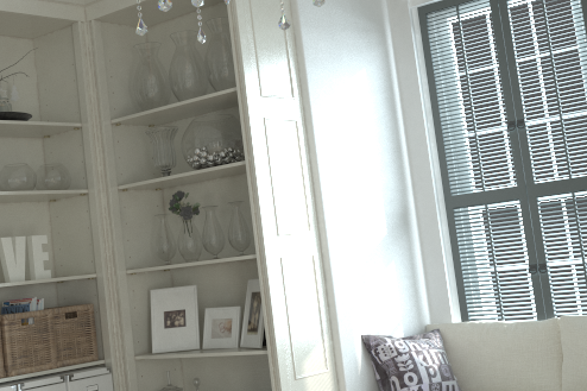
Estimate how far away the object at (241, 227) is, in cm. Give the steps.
Endpoints: (235, 201), (242, 253)
Physical size ~ 24.1 cm
Size in the image = sqrt((242 - 235)**2 + (253 - 201)**2) = 52 px
Focal length ~ 1050 px
Distance from the camera = focal length * physical size / size in the image = 1050 * 24.1 / 52 = 486.6 cm
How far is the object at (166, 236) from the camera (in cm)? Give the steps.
Endpoints: (159, 214), (168, 264)
Physical size ~ 25.1 cm
Size in the image = sqrt((168 - 159)**2 + (264 - 214)**2) = 51 px
Distance from the camera = focal length * physical size / size in the image = 1050 * 25.1 / 51 = 516.8 cm
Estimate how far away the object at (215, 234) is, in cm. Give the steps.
Endpoints: (213, 205), (213, 256)
Physical size ~ 24.1 cm
Size in the image = 256 - 205 = 51 px
Distance from the camera = focal length * physical size / size in the image = 1050 * 24.1 / 51 = 496.2 cm
